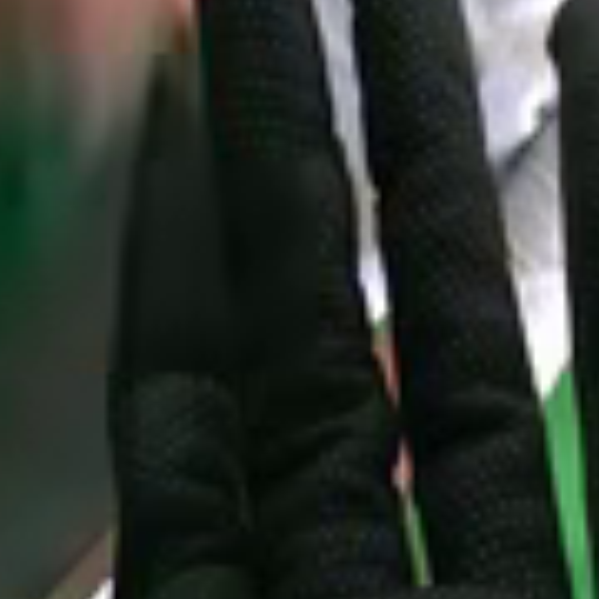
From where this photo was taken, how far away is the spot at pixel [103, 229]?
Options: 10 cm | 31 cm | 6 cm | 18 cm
31 cm
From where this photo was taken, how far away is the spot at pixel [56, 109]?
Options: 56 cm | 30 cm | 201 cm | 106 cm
30 cm
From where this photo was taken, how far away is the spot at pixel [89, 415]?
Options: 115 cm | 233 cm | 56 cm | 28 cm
28 cm
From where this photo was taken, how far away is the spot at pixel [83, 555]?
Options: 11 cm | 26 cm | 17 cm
26 cm
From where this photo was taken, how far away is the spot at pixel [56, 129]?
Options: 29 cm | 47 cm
29 cm
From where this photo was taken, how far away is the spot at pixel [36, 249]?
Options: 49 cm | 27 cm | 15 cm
27 cm
